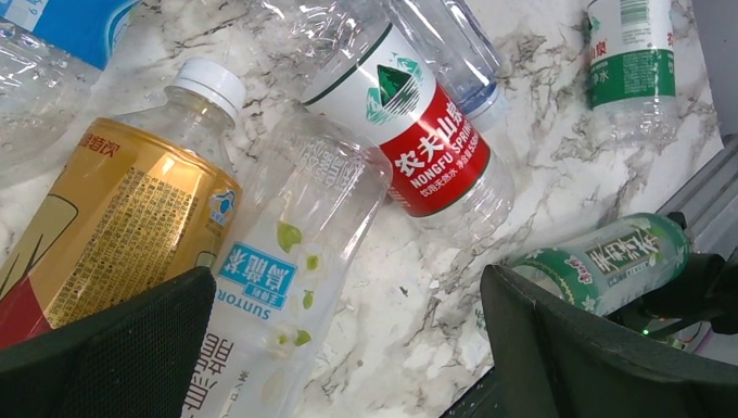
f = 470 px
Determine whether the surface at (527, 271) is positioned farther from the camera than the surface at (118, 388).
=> yes
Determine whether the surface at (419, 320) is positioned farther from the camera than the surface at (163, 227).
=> yes
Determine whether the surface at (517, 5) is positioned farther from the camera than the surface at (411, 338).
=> yes
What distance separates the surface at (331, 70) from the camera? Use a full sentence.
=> The surface at (331, 70) is at a depth of 22.6 centimetres.
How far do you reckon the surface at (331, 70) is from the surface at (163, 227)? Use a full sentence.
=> The 3D distance between the surface at (331, 70) and the surface at (163, 227) comes to 10.9 centimetres.
